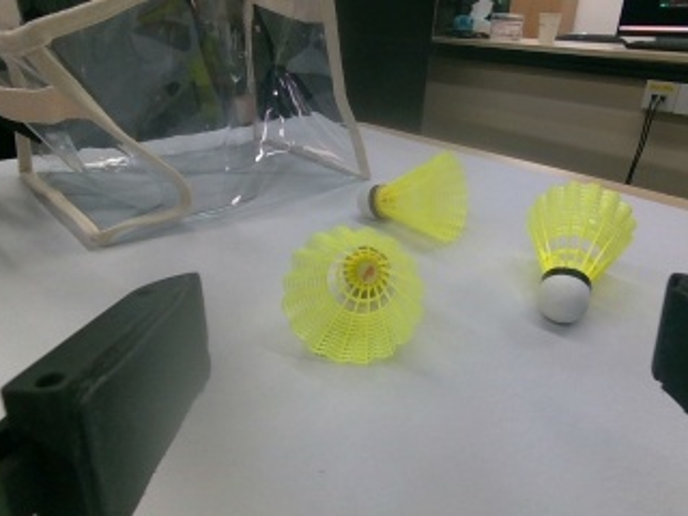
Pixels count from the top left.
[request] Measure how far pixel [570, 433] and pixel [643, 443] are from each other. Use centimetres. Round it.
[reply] 3 cm
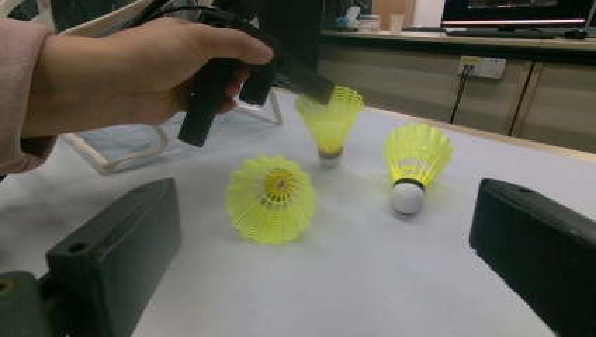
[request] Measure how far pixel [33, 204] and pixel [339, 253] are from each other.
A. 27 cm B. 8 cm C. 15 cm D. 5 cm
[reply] A. 27 cm
